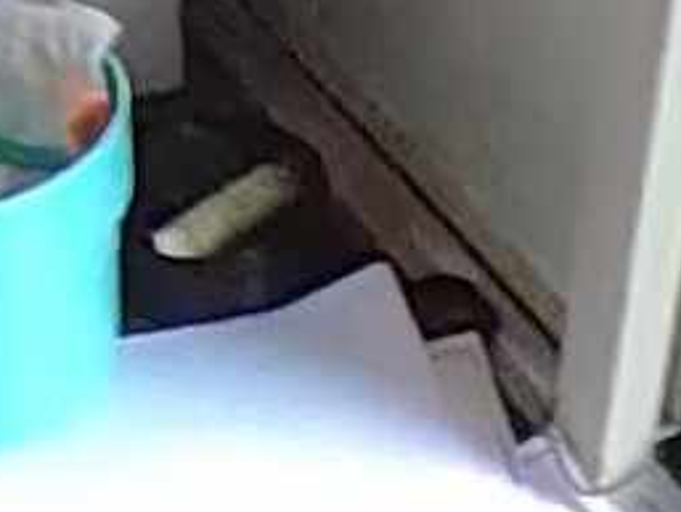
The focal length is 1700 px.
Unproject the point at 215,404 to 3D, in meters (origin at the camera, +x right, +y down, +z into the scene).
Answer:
(-0.067, 0.080, 0.918)

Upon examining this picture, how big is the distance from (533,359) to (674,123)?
7.52 inches

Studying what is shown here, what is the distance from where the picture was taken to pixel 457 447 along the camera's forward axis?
2.881ft

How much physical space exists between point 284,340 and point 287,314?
0.59 inches

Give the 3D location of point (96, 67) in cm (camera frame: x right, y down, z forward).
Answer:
(-12.3, -9.5, 85.7)

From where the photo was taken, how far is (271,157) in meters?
0.982

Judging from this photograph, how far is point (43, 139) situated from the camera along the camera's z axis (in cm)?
87.4

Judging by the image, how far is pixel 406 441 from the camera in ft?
2.925

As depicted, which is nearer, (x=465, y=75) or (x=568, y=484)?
(x=568, y=484)

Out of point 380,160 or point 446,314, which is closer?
point 446,314

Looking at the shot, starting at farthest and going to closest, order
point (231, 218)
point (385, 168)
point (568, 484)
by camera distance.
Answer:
point (385, 168)
point (231, 218)
point (568, 484)

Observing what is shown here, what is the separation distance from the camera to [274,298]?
96.4 cm

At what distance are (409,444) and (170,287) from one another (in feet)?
0.534

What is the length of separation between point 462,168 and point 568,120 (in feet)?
0.429

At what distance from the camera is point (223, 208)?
0.916 m

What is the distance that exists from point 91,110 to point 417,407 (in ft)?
0.760

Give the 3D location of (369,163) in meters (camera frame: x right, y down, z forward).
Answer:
(0.019, -0.059, 1.083)

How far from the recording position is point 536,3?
0.995m

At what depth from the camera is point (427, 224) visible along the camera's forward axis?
101.8 centimetres

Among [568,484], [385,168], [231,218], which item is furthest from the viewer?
[385,168]

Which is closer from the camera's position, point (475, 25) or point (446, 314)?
point (446, 314)

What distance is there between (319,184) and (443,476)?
0.193 meters

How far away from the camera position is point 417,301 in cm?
97.1
